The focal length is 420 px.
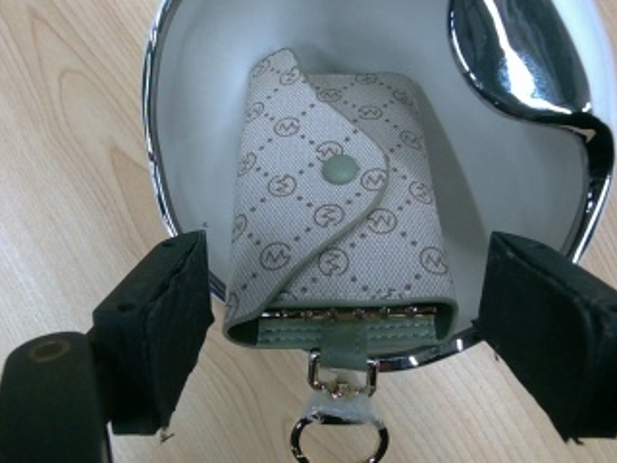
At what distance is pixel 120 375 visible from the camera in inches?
2.63

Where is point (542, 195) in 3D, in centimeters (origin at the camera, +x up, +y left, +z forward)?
(0.9, -5.9, 10.5)

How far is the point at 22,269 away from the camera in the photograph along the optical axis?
0.650ft

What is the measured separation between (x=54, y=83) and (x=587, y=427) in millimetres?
232

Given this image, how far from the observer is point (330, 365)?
10.4 centimetres

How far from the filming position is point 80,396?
55 mm

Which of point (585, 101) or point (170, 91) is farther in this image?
point (170, 91)

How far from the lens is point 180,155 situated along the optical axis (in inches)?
5.33

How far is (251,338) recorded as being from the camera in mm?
97

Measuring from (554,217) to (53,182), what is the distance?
0.674 ft

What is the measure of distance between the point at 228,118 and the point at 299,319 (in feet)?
0.258

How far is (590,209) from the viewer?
0.099 meters

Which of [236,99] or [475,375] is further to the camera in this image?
[475,375]

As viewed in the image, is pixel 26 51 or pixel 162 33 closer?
pixel 162 33

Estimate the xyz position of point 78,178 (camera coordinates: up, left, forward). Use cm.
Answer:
(2.5, 10.9, 19.8)

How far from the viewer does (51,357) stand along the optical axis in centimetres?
6.2

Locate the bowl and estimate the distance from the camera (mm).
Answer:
[191, 116], 136 mm

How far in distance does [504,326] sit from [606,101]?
52mm

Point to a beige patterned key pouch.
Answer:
(336, 203)
